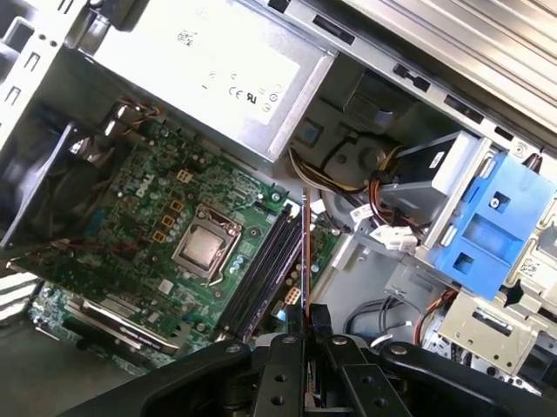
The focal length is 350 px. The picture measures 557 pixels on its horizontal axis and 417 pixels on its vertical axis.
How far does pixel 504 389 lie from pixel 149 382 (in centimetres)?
9.0

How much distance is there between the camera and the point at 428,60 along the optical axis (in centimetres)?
19.9

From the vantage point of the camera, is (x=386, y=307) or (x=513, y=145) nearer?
(x=513, y=145)

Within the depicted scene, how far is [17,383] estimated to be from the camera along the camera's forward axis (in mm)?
282

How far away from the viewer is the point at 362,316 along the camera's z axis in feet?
1.250

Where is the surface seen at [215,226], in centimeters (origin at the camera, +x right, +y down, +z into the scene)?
(-6.5, 1.4, 35.3)

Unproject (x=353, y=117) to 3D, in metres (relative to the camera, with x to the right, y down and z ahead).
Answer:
(0.048, -0.060, 0.219)

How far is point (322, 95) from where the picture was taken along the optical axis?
0.346 metres

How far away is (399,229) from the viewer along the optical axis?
0.812 ft

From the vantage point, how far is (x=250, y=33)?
0.690 ft

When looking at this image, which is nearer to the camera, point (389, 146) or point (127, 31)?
point (127, 31)

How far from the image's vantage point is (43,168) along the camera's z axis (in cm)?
21.1

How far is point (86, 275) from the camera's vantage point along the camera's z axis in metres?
0.318

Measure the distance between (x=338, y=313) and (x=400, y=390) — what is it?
28.7 centimetres

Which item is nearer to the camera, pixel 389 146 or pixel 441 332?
pixel 441 332

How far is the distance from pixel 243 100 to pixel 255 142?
0.089 ft

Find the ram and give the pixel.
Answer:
(304, 252)

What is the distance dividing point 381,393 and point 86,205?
11.17 inches
